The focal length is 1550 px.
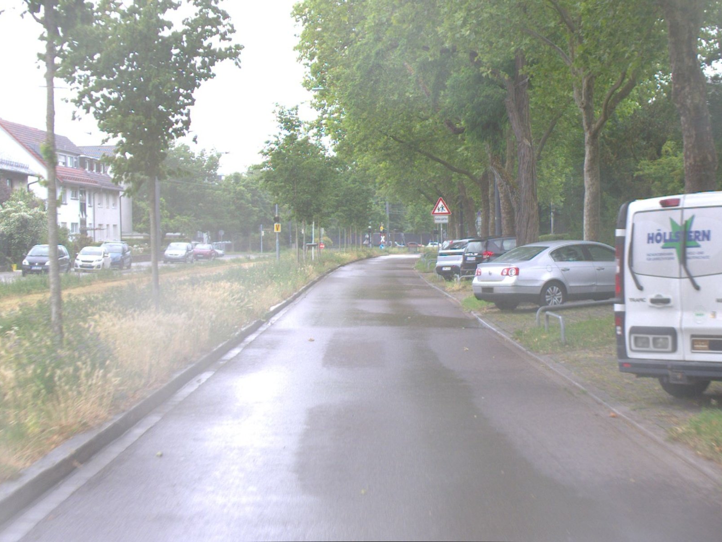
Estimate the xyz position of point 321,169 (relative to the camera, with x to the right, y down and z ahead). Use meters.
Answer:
(-1.64, -4.23, 64.80)

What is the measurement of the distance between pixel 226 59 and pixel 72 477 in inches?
520

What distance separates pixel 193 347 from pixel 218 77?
224 inches

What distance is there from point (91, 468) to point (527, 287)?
23.0 m

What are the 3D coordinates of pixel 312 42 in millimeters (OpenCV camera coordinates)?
(-1932, -9103, 62041)

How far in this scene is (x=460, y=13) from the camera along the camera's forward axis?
34293mm

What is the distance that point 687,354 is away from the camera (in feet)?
45.5

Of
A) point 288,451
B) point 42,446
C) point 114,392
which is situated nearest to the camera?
point 42,446

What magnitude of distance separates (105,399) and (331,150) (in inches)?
2382

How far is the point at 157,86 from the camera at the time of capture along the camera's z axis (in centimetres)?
2111

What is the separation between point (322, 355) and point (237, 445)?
872 centimetres

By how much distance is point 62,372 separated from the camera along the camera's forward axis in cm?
1228

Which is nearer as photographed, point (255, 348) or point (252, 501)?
point (252, 501)

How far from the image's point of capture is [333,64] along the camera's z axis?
6056cm

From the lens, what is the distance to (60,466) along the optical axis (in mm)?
9939

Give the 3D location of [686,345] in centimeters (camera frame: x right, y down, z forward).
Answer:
(291, 66, 1383)

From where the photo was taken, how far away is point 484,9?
110 feet

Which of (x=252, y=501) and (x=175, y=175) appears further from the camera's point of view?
(x=175, y=175)

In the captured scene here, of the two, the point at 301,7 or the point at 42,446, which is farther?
the point at 301,7

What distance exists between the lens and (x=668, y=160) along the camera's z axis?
156ft

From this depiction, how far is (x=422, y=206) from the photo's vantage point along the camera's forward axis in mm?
63845

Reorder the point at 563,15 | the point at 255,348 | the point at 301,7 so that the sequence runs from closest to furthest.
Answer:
the point at 255,348, the point at 563,15, the point at 301,7

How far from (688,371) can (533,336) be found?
10.8 meters
